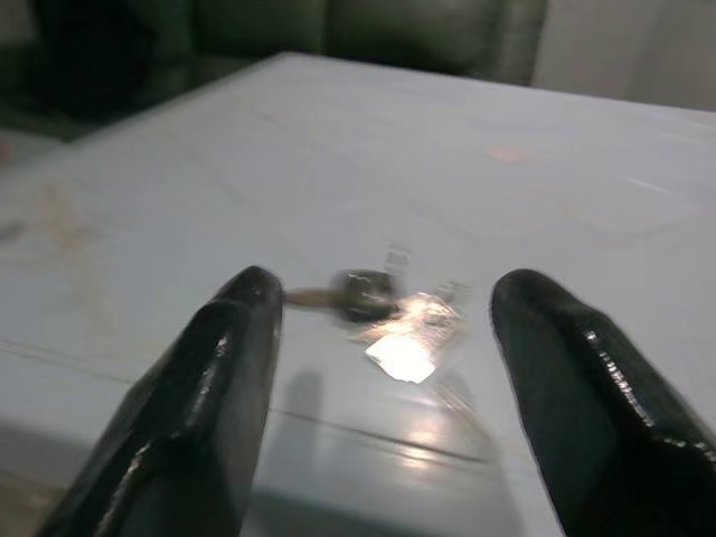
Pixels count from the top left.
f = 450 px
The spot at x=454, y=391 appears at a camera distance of 19.5 cm.
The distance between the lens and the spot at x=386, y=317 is 23.1 cm.
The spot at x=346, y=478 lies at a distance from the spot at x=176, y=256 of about 16.6 cm.
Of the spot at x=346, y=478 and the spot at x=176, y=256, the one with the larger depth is the spot at x=176, y=256.
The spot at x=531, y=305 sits 8.4 cm from the camera.
